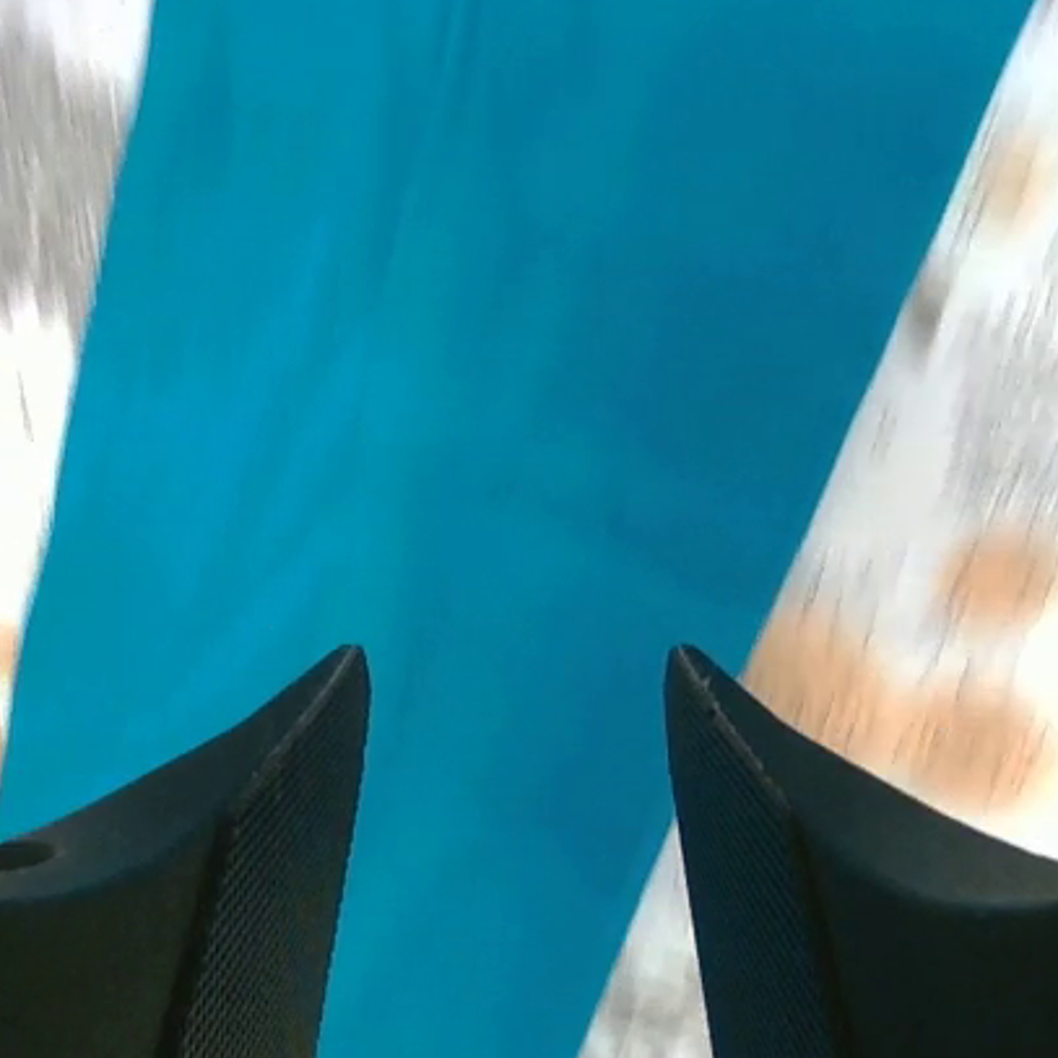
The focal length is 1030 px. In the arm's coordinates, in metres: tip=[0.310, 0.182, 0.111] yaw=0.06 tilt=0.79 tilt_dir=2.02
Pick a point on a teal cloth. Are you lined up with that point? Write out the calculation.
Teal cloth: pixel (526, 214)
Where the gripper would land if lowered vertically: (666, 561)
Gap right in the picture ≈ -0.031 m
Gap up in the picture ≈ 0.079 m
Picture right, in the arm's axes = (cos(yaw), sin(yaw)) = (cos(0.06), sin(0.06)) = (0.998, 0.060)
Picture up, in the arm's axes = (-sin(yaw), cos(yaw)) = (-0.060, 0.998)
Move = gap right * picture right + gap up * picture up = -0.031 * (0.998, 0.060) + 0.079 * (-0.060, 0.998) = (-0.036, 0.077) m
New position = tip + move = (0.310, 0.182) + (-0.036, 0.077) = (0.274, 0.259) m
Distance to move = sqrt((-0.036)^2 + 0.077^2) = 0.085 m
Lined up (within 0.02 m)? 0.085 >= 0.02, so no
